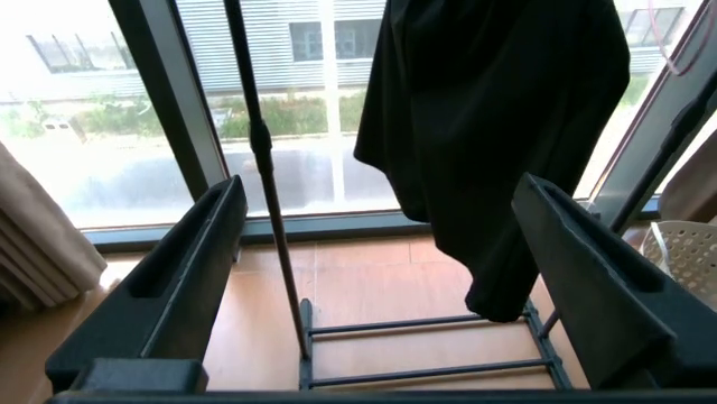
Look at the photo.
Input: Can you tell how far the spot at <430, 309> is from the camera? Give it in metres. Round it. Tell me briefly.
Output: The depth of the spot at <430, 309> is 1.25 m.
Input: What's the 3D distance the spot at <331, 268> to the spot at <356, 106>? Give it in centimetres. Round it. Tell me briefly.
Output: The distance from the spot at <331, 268> to the spot at <356, 106> is 61 cm.
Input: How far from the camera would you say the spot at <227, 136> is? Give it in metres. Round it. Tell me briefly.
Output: The spot at <227, 136> has a depth from the camera of 1.25 m.
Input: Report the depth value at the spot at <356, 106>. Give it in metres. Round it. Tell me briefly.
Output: From where the picture was taken, the spot at <356, 106> is about 1.23 m away.
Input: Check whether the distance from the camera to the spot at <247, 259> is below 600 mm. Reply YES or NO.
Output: NO.
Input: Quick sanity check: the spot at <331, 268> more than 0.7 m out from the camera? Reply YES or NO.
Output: YES.
